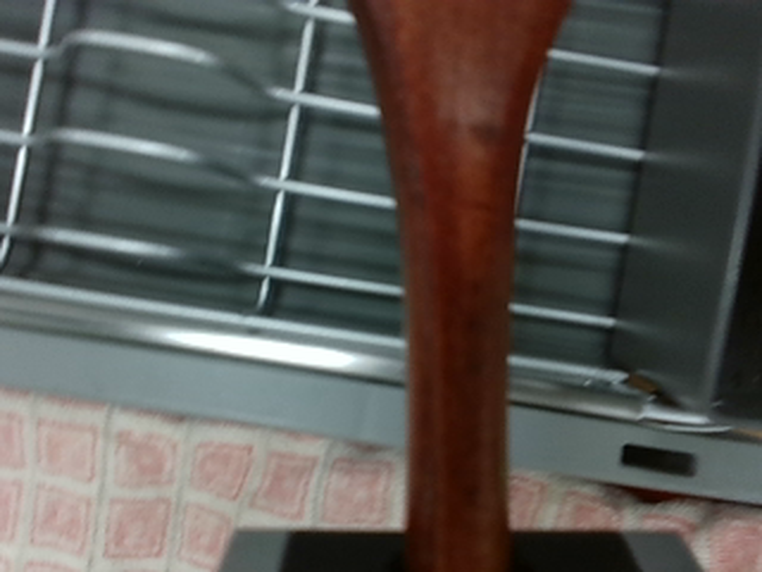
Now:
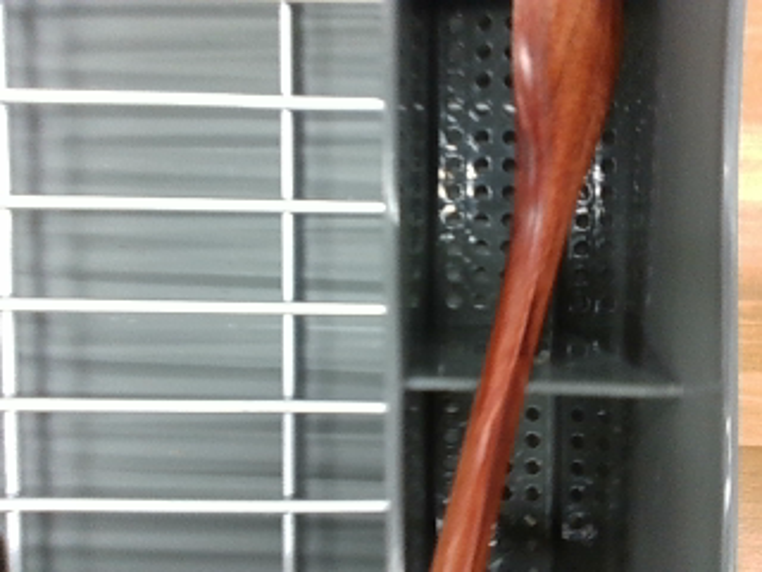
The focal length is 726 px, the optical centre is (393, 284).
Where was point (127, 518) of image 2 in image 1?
[359, 232]
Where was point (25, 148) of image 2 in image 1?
out of view
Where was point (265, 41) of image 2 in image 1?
out of view
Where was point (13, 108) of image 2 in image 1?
out of view
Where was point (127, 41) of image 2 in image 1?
out of view
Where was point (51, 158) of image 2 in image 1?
out of view
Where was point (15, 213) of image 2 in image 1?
out of view
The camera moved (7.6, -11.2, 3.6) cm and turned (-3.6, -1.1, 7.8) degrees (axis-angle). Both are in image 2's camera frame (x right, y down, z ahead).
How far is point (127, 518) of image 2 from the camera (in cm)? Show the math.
Same point in image 1: (359, 232)
Lens distortion: small
With the camera's turn undone = (359, 232) rotated by (3.6, 1.1, -7.8) degrees = (363, 190)
Disparity in y = 190 − 518 = -328 px
Pixels from centre = 190 − 284 = -94 px
Depth = (focal length × move down − pixels from centre × move ahead) ÷ disparity = (726 × (-11.2) − (-94) × 3.6) ÷ (-328) = (-8131.2 − (-338.4)) ÷ (-328) = -7792.8 ÷ (-328) = 23.8 cm
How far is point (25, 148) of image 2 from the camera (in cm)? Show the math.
Same point in image 1: out of view, so can't triangulate
Depth ≈ 23.1 cm
